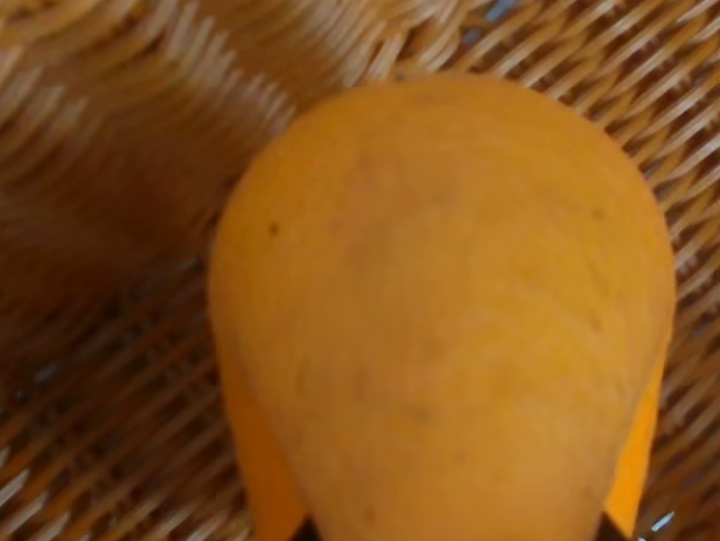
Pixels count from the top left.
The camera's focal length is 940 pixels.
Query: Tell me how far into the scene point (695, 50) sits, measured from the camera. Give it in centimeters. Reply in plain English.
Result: In this image, the depth of point (695, 50) is roughly 20.5 cm.
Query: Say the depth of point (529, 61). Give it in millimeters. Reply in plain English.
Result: From the lens, point (529, 61) is about 202 mm away.
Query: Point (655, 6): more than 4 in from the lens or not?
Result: Yes
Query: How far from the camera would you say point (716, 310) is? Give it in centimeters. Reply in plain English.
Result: Point (716, 310) appears at a camera distance of 20.5 cm.
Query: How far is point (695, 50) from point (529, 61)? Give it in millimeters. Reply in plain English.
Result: The direct distance between point (695, 50) and point (529, 61) works out to 38 mm.
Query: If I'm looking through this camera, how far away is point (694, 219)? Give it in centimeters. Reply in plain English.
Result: From the lens, point (694, 219) is about 20.4 cm away.
